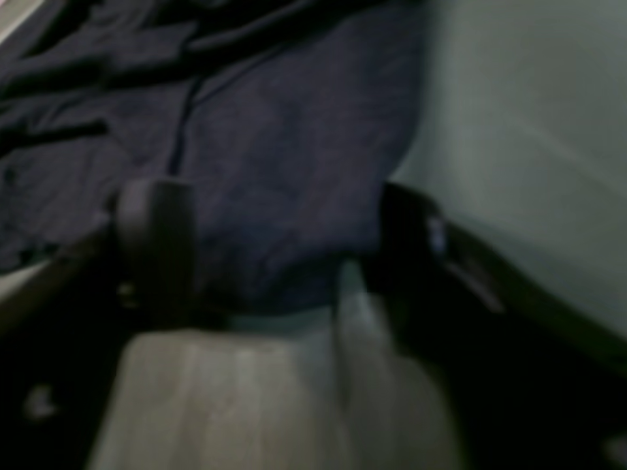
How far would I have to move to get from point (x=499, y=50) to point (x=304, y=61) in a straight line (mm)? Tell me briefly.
Point (x=304, y=61) lies at a distance from point (x=499, y=50) of about 81 mm.

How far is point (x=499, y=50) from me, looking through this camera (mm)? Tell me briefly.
Point (x=499, y=50) is at a depth of 127 mm.

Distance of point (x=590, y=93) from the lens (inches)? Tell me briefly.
The distance from the camera to point (x=590, y=93) is 4.4 in.

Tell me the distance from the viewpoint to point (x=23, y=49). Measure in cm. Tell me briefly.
Point (x=23, y=49) appears at a camera distance of 28.5 cm.

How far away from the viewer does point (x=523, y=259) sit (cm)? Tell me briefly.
Point (x=523, y=259) has a depth from the camera of 10.6 cm.

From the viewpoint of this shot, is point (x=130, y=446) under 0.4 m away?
yes

